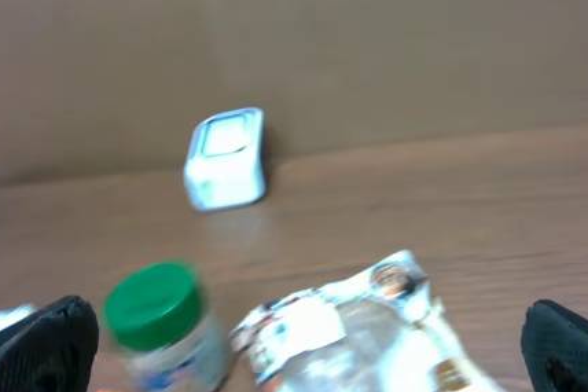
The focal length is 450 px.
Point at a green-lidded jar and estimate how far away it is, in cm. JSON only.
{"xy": [161, 321], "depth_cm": 27.8}
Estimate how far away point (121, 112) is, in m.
0.737
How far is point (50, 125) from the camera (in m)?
0.794
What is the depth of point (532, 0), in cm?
50.4
